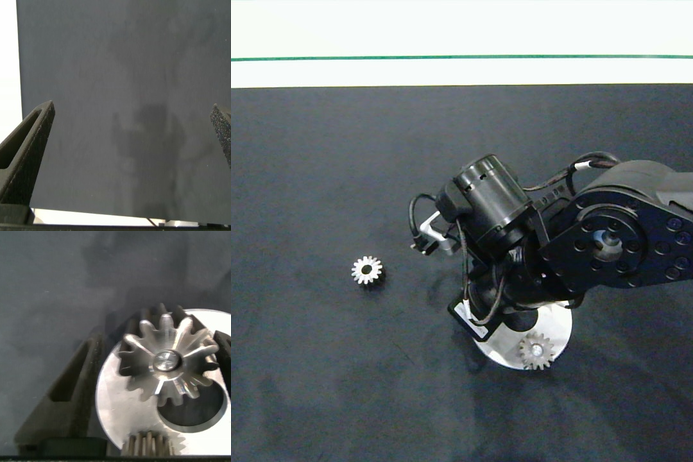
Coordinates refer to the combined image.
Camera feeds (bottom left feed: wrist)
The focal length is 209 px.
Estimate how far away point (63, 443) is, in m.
0.063
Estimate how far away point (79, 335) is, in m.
0.142
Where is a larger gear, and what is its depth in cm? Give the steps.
Position in the image: (164, 362)
Endpoints: (129, 370), (218, 347)
Span in the image = √((218 - 129)² + (370 - 347)²) = 92 px
Physical span ≈ 4.5 cm
Depth = focal length · physical span / span in the image = 209 · 4.5 / 92 = 10.2 cm
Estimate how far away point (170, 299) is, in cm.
12.9
